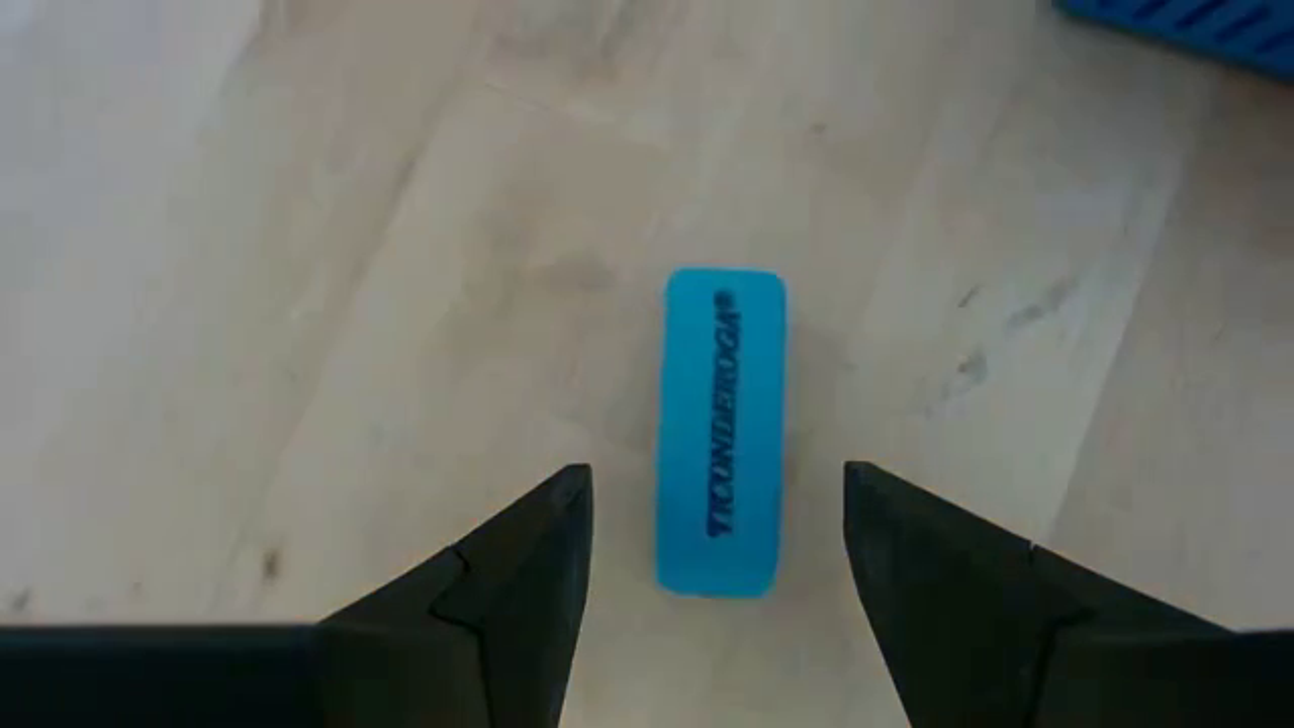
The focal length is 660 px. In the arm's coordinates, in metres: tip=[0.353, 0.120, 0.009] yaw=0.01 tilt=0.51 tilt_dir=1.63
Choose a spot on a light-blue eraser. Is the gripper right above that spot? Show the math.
Light-blue eraser: at (724, 304)
Going straight down, the gripper lands at: (712, 484)
Error right in the image: about 0.002 m
Error up in the image: about 0.030 m
Image right, in the arm's axes = (cos(yaw), sin(yaw)) = (cos(0.01), sin(0.01)) = (1.000, 0.010)
Image up, in the arm's axes = (-sin(yaw), cos(yaw)) = (-0.010, 1.000)
Move = error right * image right + error up * image up = 0.002 * (1.000, 0.010) + 0.030 * (-0.010, 1.000) = (0.002, 0.030) m
New position = tip + move = (0.353, 0.120) + (0.002, 0.030) = (0.355, 0.150) m
Distance to move = sqrt(0.002^2 + 0.030^2) = 0.030 m
Lined up (within 0.02 m)? 0.030 >= 0.02, so no
